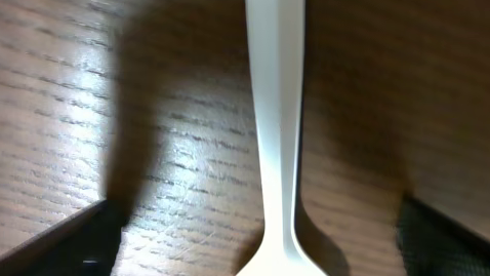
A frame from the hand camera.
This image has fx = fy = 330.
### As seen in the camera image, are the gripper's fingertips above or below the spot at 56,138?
below

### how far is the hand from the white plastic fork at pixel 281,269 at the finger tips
approx 0.7 in

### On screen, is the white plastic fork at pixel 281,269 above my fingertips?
no

